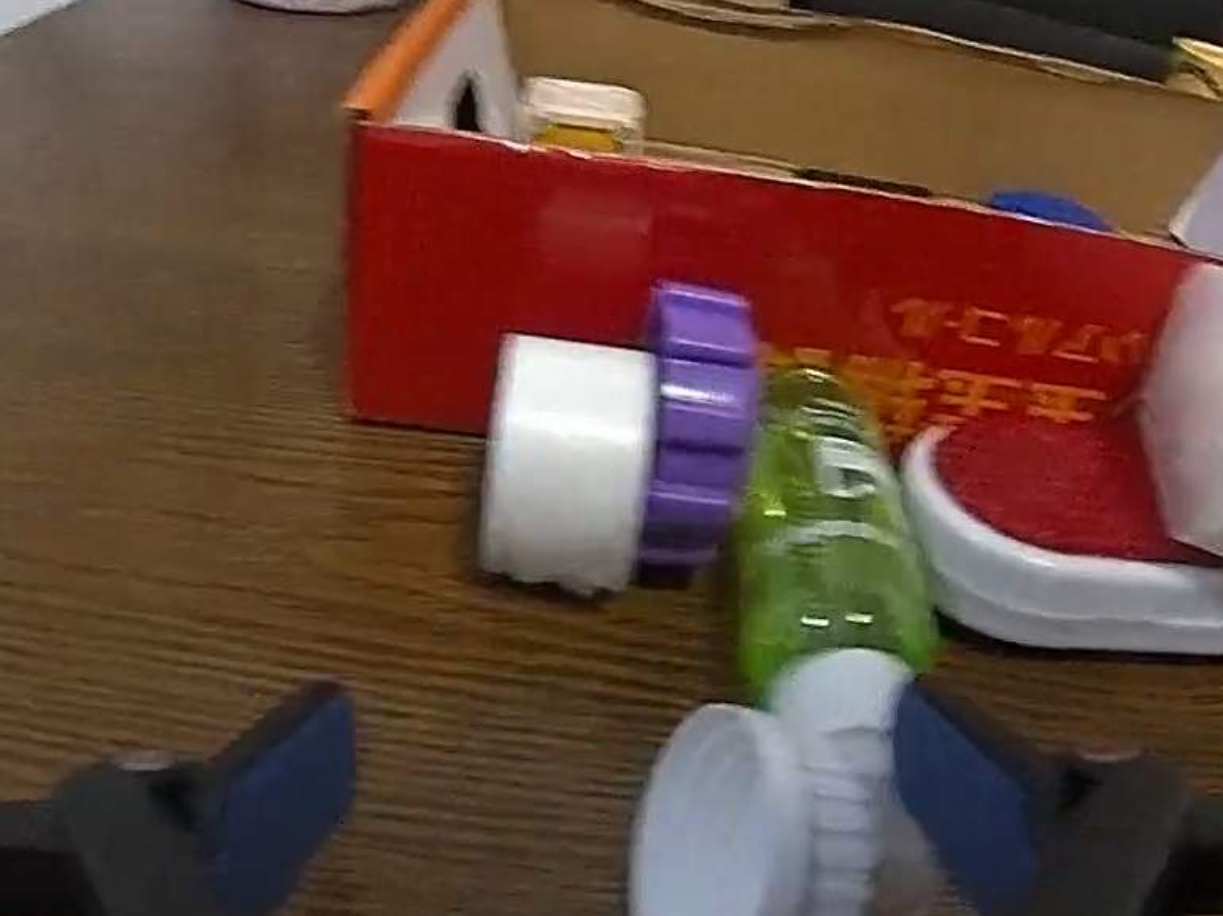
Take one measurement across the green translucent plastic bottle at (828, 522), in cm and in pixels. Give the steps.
Actual size: about 3.0 cm
Edge pixels: (735, 539), (902, 509)
Size in pixels = sqrt((902 - 735)^2 + (539 - 509)^2) = 170 px
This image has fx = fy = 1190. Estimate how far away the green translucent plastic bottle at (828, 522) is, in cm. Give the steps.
Distance from the camera = focal length * actual size / size in pixels = 1190 * 3.0 / 170 = 21.0 cm
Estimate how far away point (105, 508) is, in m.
0.226
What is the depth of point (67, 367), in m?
0.270
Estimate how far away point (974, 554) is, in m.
0.217
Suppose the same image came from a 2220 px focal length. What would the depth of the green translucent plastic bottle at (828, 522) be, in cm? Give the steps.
Distance from the camera = focal length * actual size / size in pixels = 2220 * 3.0 / 170 = 39.2 cm
